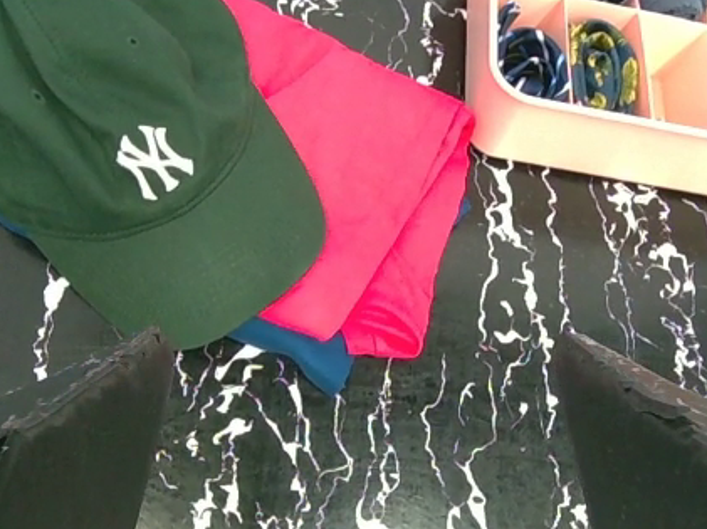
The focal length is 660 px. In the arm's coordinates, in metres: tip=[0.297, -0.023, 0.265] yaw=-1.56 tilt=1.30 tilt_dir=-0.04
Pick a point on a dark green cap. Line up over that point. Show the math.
Dark green cap: at (104, 123)
Spot straight below the gripper: (285, 475)
Gap right in the picture: about -0.110 m
Gap up in the picture: about 0.158 m
Picture right, in the arm's axes = (cos(yaw), sin(yaw)) = (cos(-1.56), sin(-1.56)) = (0.011, -1.000)
Picture up, in the arm's axes = (-sin(yaw), cos(yaw)) = (1.000, 0.011)
Move = gap right * picture right + gap up * picture up = -0.110 * (0.011, -1.000) + 0.158 * (1.000, 0.011) = (0.157, 0.112) m
New position = tip + move = (0.297, -0.023) + (0.157, 0.112) = (0.454, 0.089) m
Distance to move = sqrt(0.157^2 + 0.112^2) = 0.193 m
Lined up before the move (within 0.02 m)? 0.193 >= 0.02, so no
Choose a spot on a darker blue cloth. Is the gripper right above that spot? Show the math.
Darker blue cloth: at (298, 355)
Spot straight below the gripper: (285, 475)
Gap right in the picture: about 0.001 m
Gap up in the picture: about 0.065 m
Picture right, in the arm's axes = (cos(yaw), sin(yaw)) = (cos(-1.56), sin(-1.56)) = (0.011, -1.000)
Picture up, in the arm's axes = (-sin(yaw), cos(yaw)) = (1.000, 0.011)
Move = gap right * picture right + gap up * picture up = 0.001 * (0.011, -1.000) + 0.065 * (1.000, 0.011) = (0.065, 0.000) m
New position = tip + move = (0.297, -0.023) + (0.065, 0.000) = (0.362, -0.023) m
Distance to move = sqrt(0.065^2 + 0.000^2) = 0.065 m
Lined up (within 0.02 m)? 0.065 >= 0.02, so no
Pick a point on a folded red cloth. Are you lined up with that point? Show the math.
Folded red cloth: at (356, 190)
Spot straight below the gripper: (285, 475)
Gap right in the picture: about 0.032 m
Gap up in the picture: about 0.173 m
Picture right, in the arm's axes = (cos(yaw), sin(yaw)) = (cos(-1.56), sin(-1.56)) = (0.011, -1.000)
Picture up, in the arm's axes = (-sin(yaw), cos(yaw)) = (1.000, 0.011)
Move = gap right * picture right + gap up * picture up = 0.032 * (0.011, -1.000) + 0.173 * (1.000, 0.011) = (0.173, -0.030) m
New position = tip + move = (0.297, -0.023) + (0.173, -0.030) = (0.470, -0.053) m
Distance to move = sqrt(0.173^2 + (-0.030)^2) = 0.176 m
Lined up (within 0.02 m)? 0.176 >= 0.02, so no
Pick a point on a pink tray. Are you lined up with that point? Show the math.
Pink tray: at (642, 157)
Spot straight below the gripper: (285, 475)
Gap right in the picture: about 0.235 m
Gap up in the picture: about 0.219 m
Picture right, in the arm's axes = (cos(yaw), sin(yaw)) = (cos(-1.56), sin(-1.56)) = (0.011, -1.000)
Picture up, in the arm's axes = (-sin(yaw), cos(yaw)) = (1.000, 0.011)
Move = gap right * picture right + gap up * picture up = 0.235 * (0.011, -1.000) + 0.219 * (1.000, 0.011) = (0.222, -0.233) m
New position = tip + move = (0.297, -0.023) + (0.222, -0.233) = (0.519, -0.256) m
Distance to move = sqrt(0.222^2 + (-0.233)^2) = 0.322 m
Lined up (within 0.02 m)? 0.322 >= 0.02, so no
